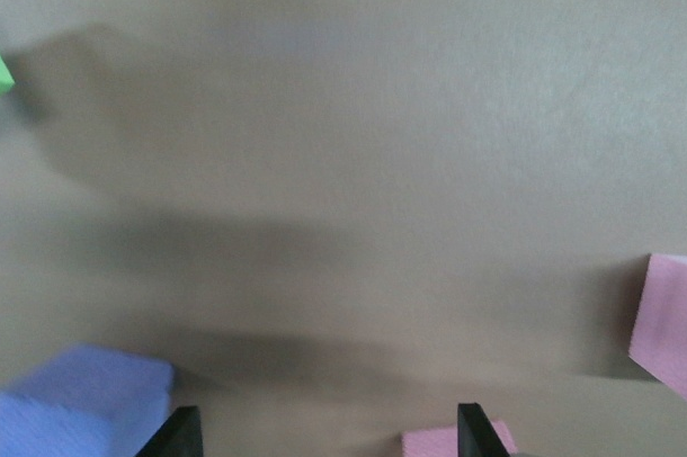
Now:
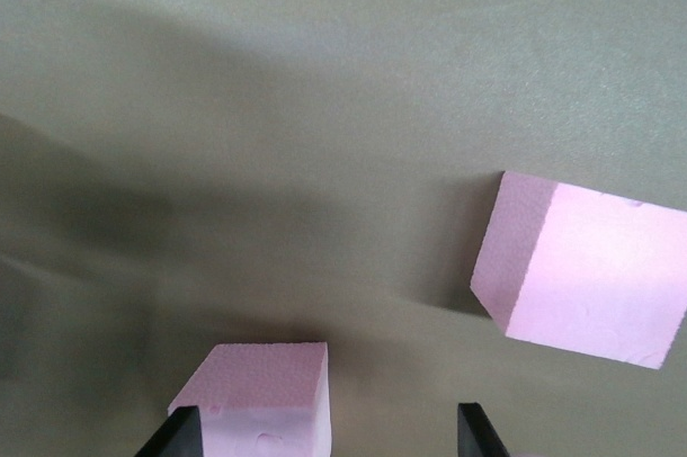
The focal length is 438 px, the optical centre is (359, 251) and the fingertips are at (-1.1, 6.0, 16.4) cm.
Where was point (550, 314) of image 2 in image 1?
out of view
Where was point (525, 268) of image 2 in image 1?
out of view
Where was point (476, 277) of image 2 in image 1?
[638, 349]
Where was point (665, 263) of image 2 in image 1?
out of view
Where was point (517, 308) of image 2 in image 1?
out of view
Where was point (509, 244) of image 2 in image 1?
[676, 321]
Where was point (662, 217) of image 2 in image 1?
out of view
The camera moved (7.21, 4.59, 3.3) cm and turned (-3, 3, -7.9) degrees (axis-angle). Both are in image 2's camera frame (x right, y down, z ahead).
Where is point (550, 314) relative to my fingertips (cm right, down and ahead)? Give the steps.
Same point in image 1: out of view, so can't triangulate
Depth ~ 15.6 cm
Right of the camera = (x - centre x) * depth / focal length = (550 - 359) * 15.6 / 438 = 6.8 cm
Down from the camera = (y - centre y) * depth / focal length = (314 - 251) * 15.6 / 438 = 2.2 cm
Offset = (right, down, depth) - fingertips = (6.8, 2.2, 15.6) - (-1.1, 6.0, 16.4) = (7.9, -3.8, -0.8) cm
Would closing now pinch that exact spot? no
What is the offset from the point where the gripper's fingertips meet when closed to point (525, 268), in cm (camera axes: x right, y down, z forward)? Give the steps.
Same point in image 1: out of view, so can't triangulate
Depth ~ 15.5 cm
Right of the camera = (x - centre x) * depth / focal length = (525 - 359) * 15.5 / 438 = 5.9 cm
Down from the camera = (y - centre y) * depth / focal length = (268 - 251) * 15.5 / 438 = 0.6 cm
Offset = (right, down, depth) - fingertips = (5.9, 0.6, 15.5) - (-1.1, 6.0, 16.4) = (7.0, -5.4, -0.9) cm
Would closing now pinch that exact spot? no
